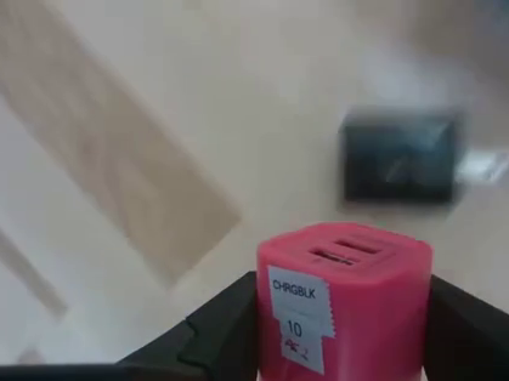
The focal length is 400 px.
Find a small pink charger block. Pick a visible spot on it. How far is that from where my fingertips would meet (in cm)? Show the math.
Where the fingertips would meet: at (337, 285), depth ≈ 10.9 cm
Small pink charger block: at (343, 271), depth ≈ 7.0 cm
Forward = object depth − fingertip depth = 7.0 − 10.9 = -3.9 cm
Right of the fingertips ≈ -0.3 cm
Down from the fingertips ≈ -0.9 cm
Total distance = √(forward² + right² + down²) = √((-3.9)² + (-0.3)² + (-0.9)²) = 4.0 cm
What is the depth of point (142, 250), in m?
0.174
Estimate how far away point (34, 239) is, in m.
0.181
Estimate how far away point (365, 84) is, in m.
0.156
